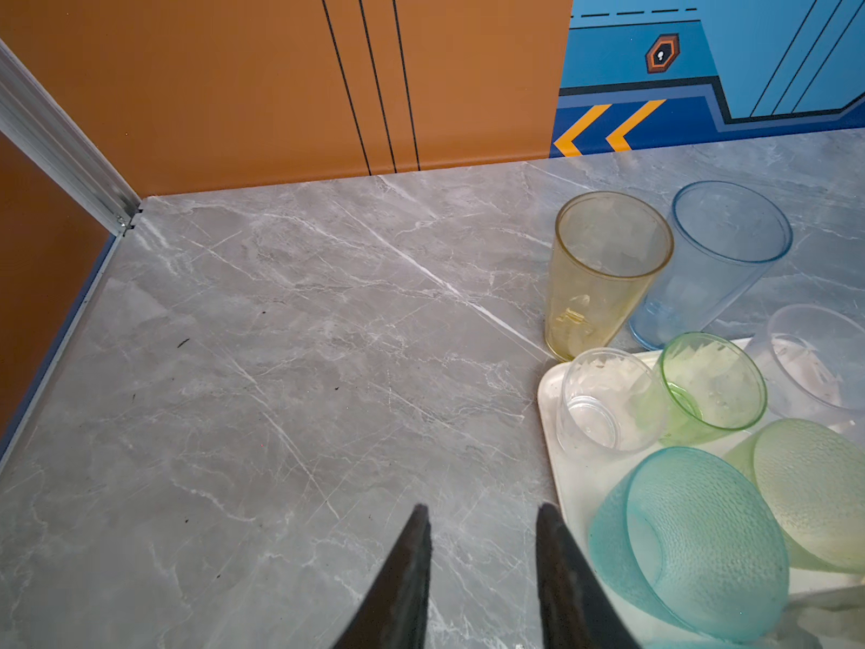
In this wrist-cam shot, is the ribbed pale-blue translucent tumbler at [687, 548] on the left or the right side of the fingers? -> right
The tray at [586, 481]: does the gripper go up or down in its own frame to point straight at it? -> down
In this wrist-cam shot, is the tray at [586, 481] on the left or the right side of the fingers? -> right
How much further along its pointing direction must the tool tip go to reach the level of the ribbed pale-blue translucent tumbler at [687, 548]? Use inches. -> about 1.9 in
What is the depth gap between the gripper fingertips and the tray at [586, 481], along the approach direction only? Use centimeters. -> about 15.0 cm
